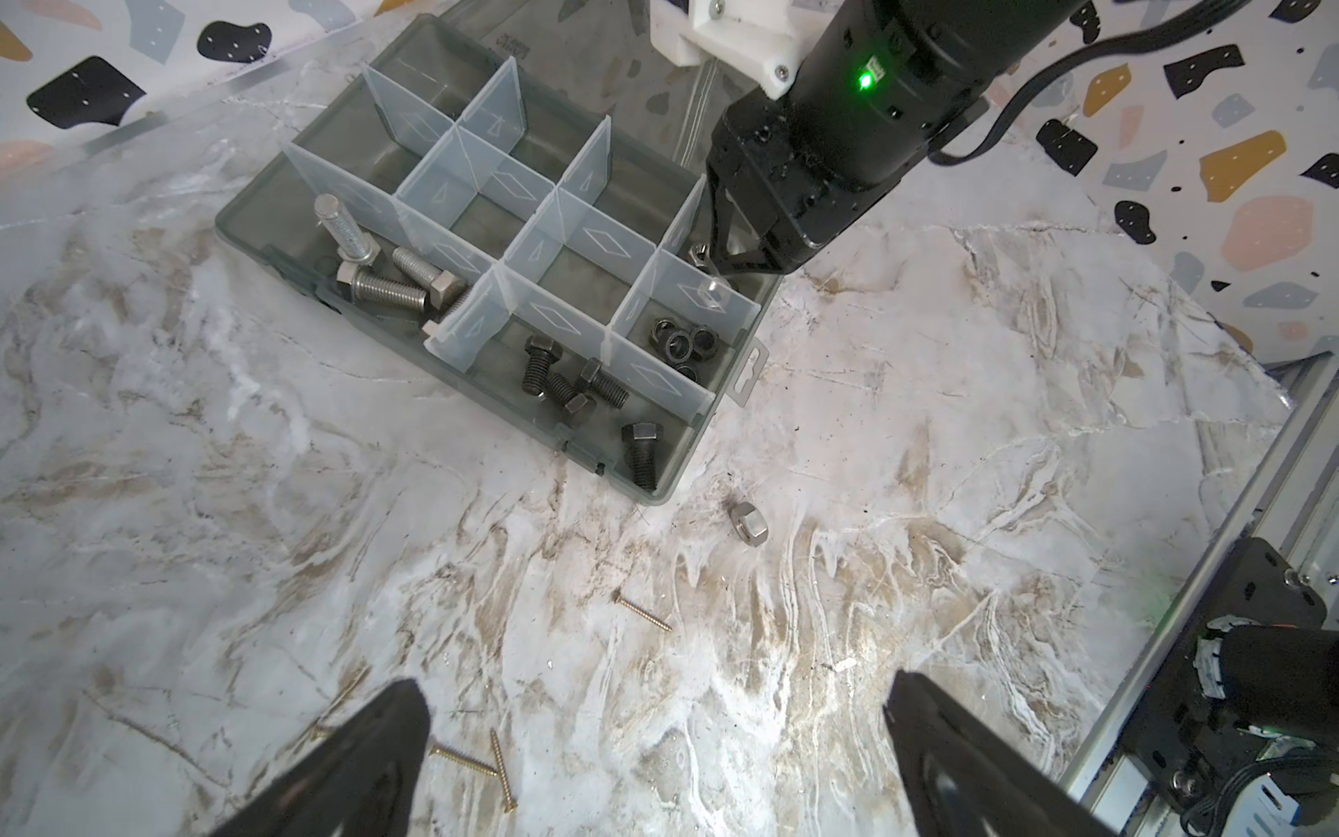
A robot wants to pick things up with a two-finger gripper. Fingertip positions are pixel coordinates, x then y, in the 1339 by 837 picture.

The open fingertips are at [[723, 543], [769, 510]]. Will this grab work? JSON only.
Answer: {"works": true}

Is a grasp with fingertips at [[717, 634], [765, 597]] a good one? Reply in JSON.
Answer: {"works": false, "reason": "misses"}

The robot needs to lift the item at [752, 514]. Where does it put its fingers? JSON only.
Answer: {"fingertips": [[724, 539], [766, 511]]}

